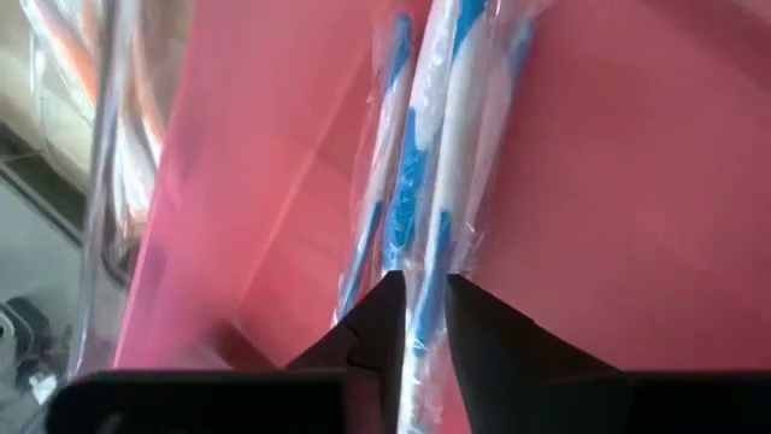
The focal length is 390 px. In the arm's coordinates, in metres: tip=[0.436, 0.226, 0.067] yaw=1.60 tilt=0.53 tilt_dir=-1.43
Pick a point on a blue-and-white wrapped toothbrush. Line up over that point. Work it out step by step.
Blue-and-white wrapped toothbrush: pixel (451, 181)
Where the gripper would land: (454, 255)
Gap right in the image ~ -0.002 m
Gap up in the image ~ 0.025 m
Image right, in the arm's axes = (cos(yaw), sin(yaw)) = (cos(1.60), sin(1.60)) = (-0.029, 1.000)
Image up, in the arm's axes = (-sin(yaw), cos(yaw)) = (-1.000, -0.029)
Move = gap right * image right + gap up * image up = -0.002 * (-0.029, 1.000) + 0.025 * (-1.000, -0.029) = (-0.025, -0.003) m
Goal = tip + move = (0.436, 0.226) + (-0.025, -0.003) = (0.411, 0.223) m
Length of the move = sqrt((-0.025)**2 + (-0.003)**2) = 0.025 m
Lined up before moving (within 0.02 m)? 0.025 >= 0.02, so no
